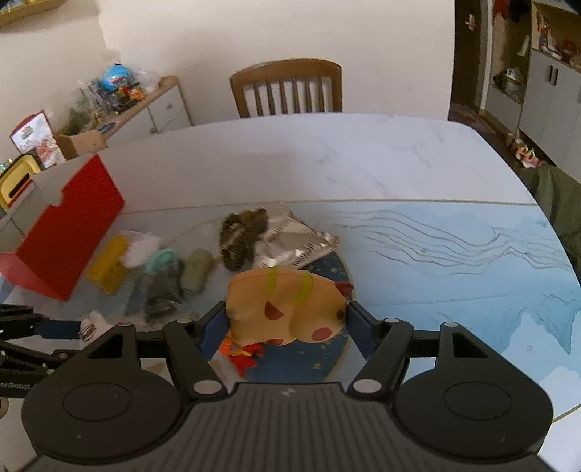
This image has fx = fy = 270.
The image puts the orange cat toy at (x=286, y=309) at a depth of 5.0 inches.
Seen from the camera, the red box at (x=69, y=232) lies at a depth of 11.1 inches.
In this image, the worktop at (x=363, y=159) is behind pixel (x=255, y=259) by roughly 5.6 inches.
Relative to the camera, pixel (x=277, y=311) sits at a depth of 5.0 inches.
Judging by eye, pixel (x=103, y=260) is 10.6 inches from the camera.
